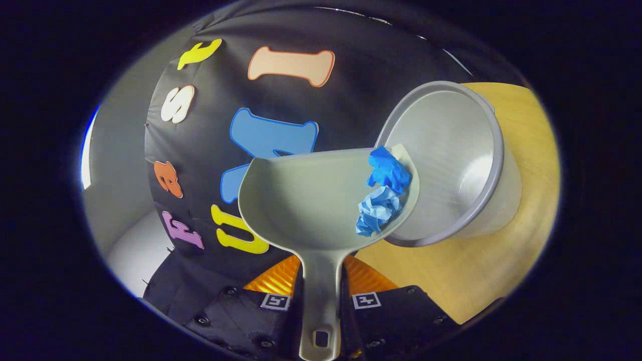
[request] Please report the distance between the lens and the light blue paper wad located at (376, 207). Reply in plain English.
[reply] The camera sees the light blue paper wad located at (376, 207) at a depth of 142 millimeters.
[request] In terms of depth, which comes first from the camera: the surface at (357, 104) or the dustpan located at (301, 201)? Reply in plain English.
[reply] Measured from the camera, the closer of the surface at (357, 104) and the dustpan located at (301, 201) is the dustpan located at (301, 201).
[request] Is the dark blue paper wad located at (388, 168) less than 400 millimeters from the camera? True or false?
[reply] True.
[request] Is the distance from the camera to the surface at (314, 69) smaller than the distance from the camera to the surface at (326, 196)? True or false?
[reply] False.
